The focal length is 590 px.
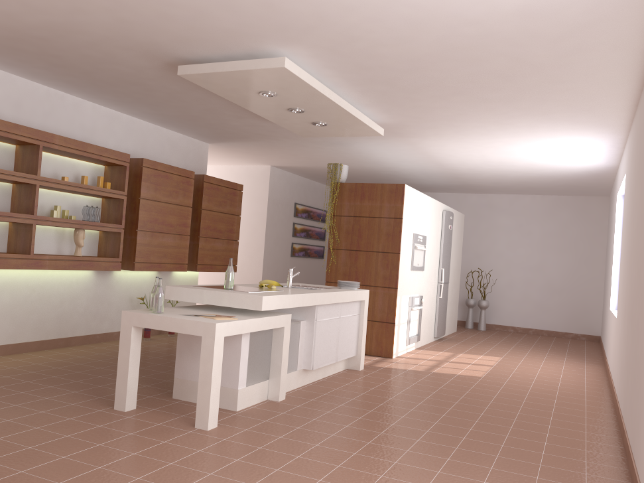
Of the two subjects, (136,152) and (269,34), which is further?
(136,152)

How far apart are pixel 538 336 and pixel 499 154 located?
4409mm

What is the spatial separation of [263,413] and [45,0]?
9.64 feet

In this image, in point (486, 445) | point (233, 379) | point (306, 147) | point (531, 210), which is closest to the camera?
point (486, 445)

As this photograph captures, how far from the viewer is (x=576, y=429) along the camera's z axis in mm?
4194

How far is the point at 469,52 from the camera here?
3.86 meters

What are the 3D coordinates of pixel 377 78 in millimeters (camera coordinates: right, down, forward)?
(425, -1258, 4552)

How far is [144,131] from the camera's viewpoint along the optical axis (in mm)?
6755

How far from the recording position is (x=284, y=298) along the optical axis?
4.26 meters

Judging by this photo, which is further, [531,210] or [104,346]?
[531,210]

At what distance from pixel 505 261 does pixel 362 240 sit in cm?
484

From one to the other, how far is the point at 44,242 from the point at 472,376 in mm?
4364

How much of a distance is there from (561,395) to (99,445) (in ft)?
13.3

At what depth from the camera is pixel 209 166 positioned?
9929mm

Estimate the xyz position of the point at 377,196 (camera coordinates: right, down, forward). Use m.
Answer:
(0.64, -0.53, 6.87)

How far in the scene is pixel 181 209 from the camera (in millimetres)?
6852

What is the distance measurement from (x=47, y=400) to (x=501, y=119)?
14.5 ft

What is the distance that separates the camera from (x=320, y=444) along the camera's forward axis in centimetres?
343

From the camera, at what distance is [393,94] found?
4950 mm

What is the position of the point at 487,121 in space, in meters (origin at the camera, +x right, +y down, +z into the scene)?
(1.58, -1.14, 5.63)

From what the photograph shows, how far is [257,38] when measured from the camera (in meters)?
3.88

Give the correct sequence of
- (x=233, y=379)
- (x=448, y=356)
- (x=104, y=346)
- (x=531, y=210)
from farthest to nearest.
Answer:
(x=531, y=210)
(x=448, y=356)
(x=104, y=346)
(x=233, y=379)

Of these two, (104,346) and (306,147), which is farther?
(306,147)
